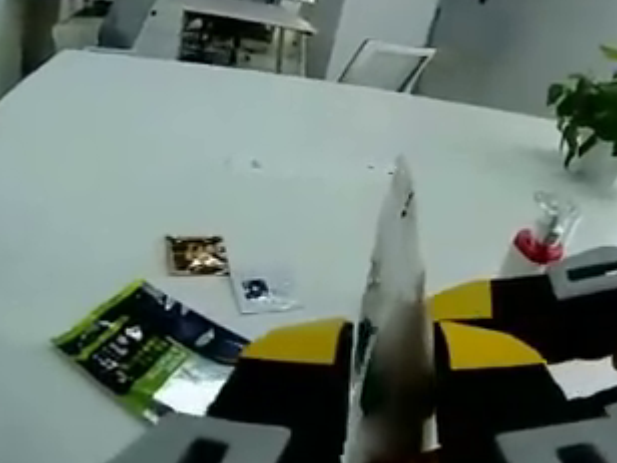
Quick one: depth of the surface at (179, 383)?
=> 30.0 cm.
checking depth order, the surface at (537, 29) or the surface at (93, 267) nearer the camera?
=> The surface at (93, 267).
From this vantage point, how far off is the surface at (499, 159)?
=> 88.7 cm.
